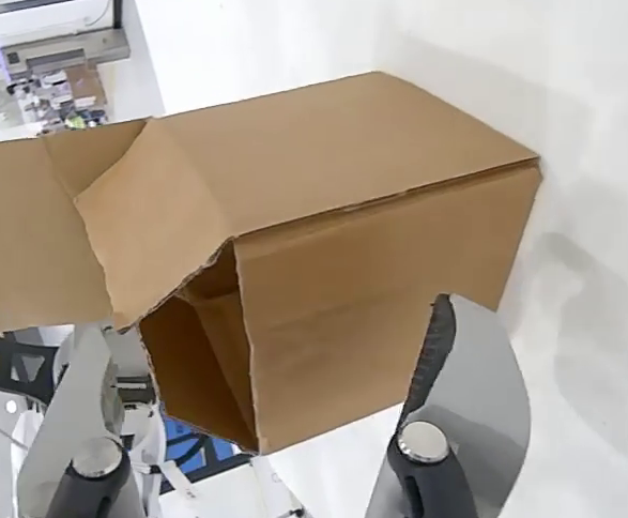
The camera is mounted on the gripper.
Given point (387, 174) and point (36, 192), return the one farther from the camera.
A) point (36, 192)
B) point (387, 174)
A
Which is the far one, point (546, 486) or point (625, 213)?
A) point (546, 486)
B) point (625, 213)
A
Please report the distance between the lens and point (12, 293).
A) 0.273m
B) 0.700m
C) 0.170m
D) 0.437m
C
